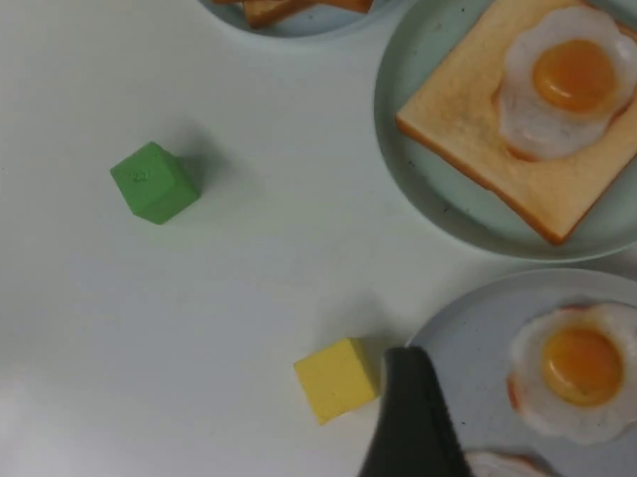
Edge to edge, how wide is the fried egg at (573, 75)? roughly 86 millimetres
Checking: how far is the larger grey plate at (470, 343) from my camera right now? roughly 352 millimetres
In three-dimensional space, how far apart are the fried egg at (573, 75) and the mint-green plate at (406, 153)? roughly 96 millimetres
